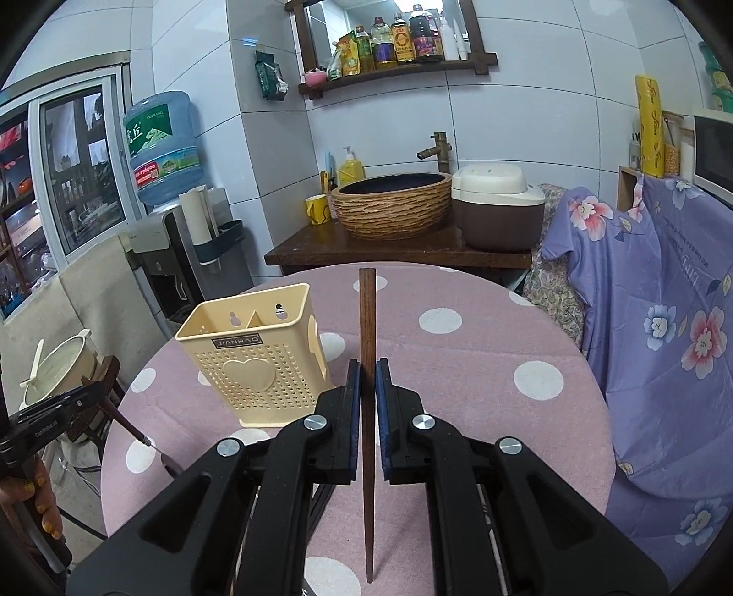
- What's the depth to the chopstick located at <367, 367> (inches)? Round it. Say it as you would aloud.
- five inches
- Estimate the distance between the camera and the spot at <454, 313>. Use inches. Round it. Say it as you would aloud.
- eighteen inches
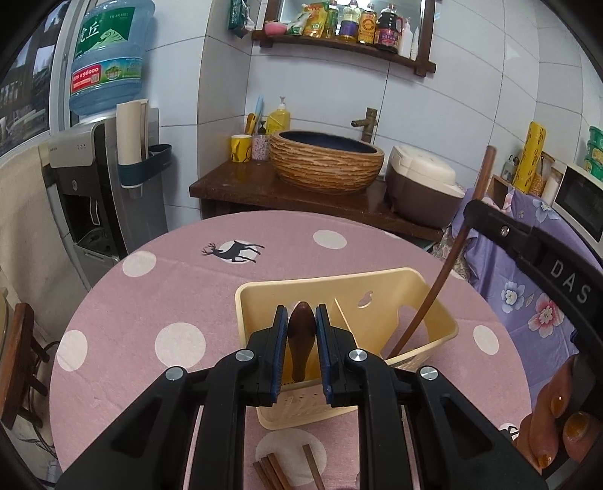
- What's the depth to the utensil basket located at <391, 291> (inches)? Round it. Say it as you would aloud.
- seven inches
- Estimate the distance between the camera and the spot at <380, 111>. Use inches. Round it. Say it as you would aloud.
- thirty-three inches
